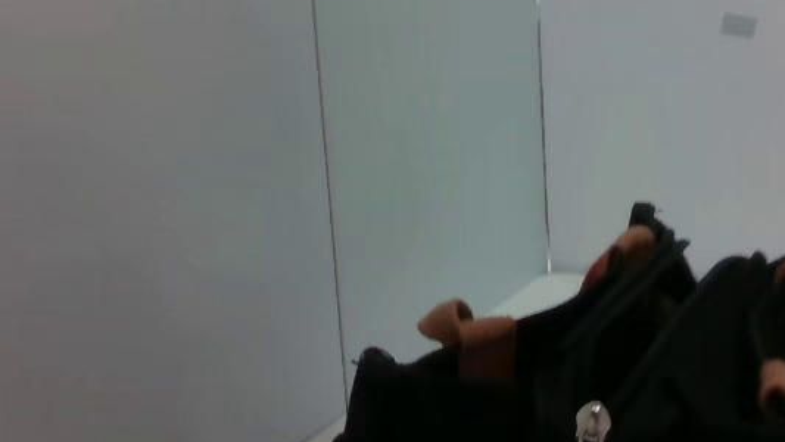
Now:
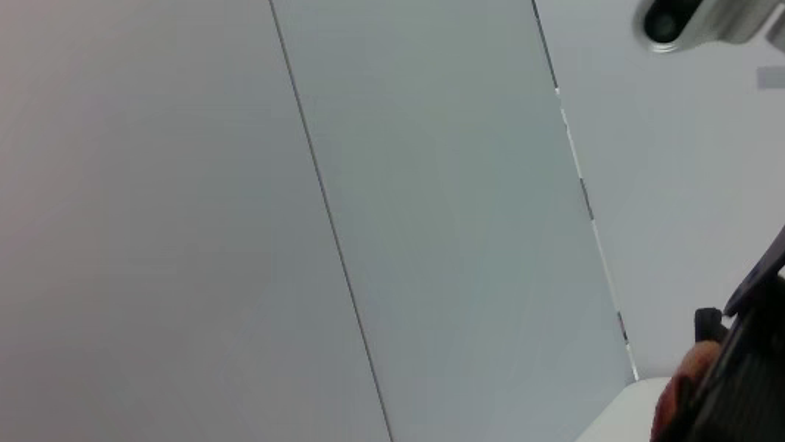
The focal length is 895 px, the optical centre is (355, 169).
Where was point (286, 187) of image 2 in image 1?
[291, 37]
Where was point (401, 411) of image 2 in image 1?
[349, 254]
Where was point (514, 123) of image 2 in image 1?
[497, 21]
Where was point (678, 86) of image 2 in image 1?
[650, 17]
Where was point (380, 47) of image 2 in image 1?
out of view
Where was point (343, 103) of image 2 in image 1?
out of view
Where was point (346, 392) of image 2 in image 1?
[308, 228]
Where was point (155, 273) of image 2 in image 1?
[169, 88]
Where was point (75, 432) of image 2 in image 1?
[85, 209]
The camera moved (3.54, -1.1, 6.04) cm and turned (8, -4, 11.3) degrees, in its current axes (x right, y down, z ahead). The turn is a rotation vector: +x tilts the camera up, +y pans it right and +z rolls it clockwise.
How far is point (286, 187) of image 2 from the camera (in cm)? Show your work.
Same point in image 1: (291, 37)
Lens distortion: small
Without the rotation = (291, 37) rotated by (-8, 4, -11.3) degrees = (342, 171)
Disparity in x = 342 - 286 = 56 px
Pixels from centre = 342 - 355 = -13 px
Depth = (focal length · move right - pixels from centre · move ahead) / disparity = (895 · 3.54 - (-13) · 6.04) / 56 = (3168.3 - (-78.52)) / 56 = 3246.82 / 56 = 58.0 cm
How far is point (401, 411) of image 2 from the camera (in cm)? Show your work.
Same point in image 1: (349, 254)
Lens distortion: small
Without the rotation = (349, 254) rotated by (-8, 4, -11.3) degrees = (442, 376)
Disparity in x = 442 - 401 = 41 px
Pixels from centre = 442 - 355 = 87 px
Depth = (focal length · move right - pixels from centre · move ahead) / disparity = (895 · 3.54 - 87 · 6.04) / 41 = (3168.3 - 525.48) / 41 = 2642.82 / 41 = 64.5 cm
